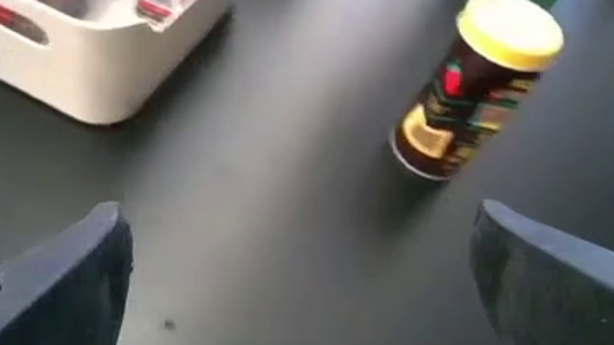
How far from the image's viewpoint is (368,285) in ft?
0.962

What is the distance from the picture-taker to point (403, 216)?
1.068ft

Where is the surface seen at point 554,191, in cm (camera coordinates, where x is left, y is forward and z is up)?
(-15.9, 37.2, -1.2)

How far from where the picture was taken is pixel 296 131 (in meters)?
0.341

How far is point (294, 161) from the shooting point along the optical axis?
328 millimetres

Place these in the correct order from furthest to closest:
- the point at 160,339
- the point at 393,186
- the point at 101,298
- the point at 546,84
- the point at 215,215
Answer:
the point at 546,84 > the point at 393,186 > the point at 215,215 > the point at 160,339 > the point at 101,298

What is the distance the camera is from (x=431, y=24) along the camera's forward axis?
44.7 centimetres

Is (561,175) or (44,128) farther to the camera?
(561,175)

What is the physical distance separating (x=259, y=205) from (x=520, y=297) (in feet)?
0.711

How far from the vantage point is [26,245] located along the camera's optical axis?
0.252 meters

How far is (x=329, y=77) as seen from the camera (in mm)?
379

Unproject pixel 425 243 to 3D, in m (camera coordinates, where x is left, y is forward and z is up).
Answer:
(-0.066, 0.319, -0.040)

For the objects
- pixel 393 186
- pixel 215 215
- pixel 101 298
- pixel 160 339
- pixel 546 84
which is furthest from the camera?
pixel 546 84

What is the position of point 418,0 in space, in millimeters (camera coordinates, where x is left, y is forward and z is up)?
(-93, 462, 145)

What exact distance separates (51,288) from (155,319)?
19.4 cm

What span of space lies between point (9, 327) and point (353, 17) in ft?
1.309

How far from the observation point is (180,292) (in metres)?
0.262

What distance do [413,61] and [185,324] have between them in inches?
10.25

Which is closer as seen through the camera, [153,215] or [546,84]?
[153,215]

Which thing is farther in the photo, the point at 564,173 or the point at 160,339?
the point at 564,173

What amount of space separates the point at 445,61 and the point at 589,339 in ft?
0.789

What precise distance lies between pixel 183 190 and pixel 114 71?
0.074m

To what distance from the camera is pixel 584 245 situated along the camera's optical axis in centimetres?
8.9
